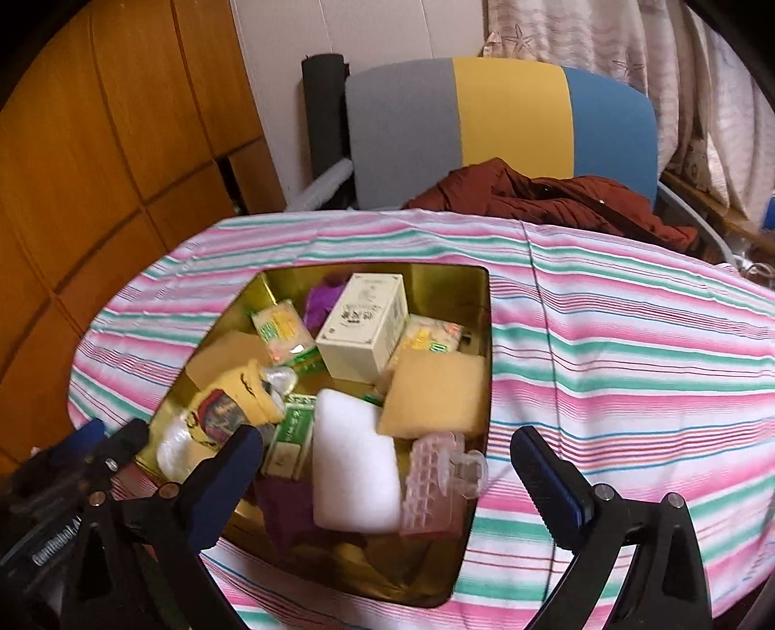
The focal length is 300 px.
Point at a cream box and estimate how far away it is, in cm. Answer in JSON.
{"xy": [363, 325], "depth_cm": 24.0}
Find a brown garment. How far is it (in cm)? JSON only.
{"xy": [556, 199], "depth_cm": 47.8}
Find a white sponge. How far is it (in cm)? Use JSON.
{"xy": [357, 465], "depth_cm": 17.0}
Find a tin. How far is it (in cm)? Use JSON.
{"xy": [436, 280], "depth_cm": 29.3}
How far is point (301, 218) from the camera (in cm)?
55.9
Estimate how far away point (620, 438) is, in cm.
17.8
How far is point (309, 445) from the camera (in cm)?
18.9
